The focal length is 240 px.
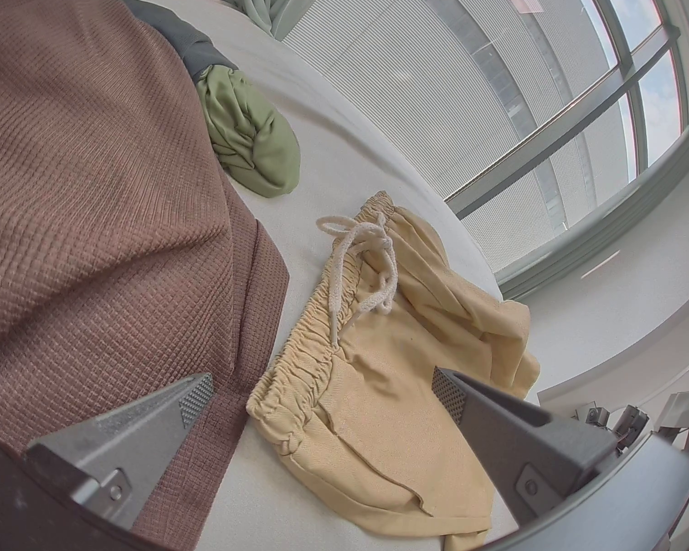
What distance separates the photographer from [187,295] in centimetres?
7.5

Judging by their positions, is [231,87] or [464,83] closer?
[231,87]

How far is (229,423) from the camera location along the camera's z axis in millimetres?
88

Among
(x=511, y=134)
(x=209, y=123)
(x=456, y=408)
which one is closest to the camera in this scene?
(x=456, y=408)

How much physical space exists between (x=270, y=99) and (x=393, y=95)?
964mm

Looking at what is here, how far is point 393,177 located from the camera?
1.696 feet

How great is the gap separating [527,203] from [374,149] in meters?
1.334

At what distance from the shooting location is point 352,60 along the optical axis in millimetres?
807

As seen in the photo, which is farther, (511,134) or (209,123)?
(511,134)

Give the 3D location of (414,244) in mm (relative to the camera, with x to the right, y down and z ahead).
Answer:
(65, -28, 215)

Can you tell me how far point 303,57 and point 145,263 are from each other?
1.211 m

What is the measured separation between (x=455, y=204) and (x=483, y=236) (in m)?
0.339

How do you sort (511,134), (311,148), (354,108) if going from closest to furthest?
(311,148)
(354,108)
(511,134)

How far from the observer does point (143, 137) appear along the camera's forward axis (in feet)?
0.242

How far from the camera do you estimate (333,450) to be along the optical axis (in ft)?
0.324

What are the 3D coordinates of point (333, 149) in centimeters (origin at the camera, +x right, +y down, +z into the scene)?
(-1.4, -19.4, 33.3)

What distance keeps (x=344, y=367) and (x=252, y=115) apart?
0.613ft

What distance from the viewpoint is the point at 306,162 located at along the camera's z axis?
25.0 cm

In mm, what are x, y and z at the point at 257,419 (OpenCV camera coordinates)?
(-35, 62, 88)

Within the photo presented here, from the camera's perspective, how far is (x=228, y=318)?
9.4 centimetres

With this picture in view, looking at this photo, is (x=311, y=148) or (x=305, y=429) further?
(x=311, y=148)

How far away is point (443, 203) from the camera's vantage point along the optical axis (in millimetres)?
1145

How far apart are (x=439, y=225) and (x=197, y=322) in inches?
26.10
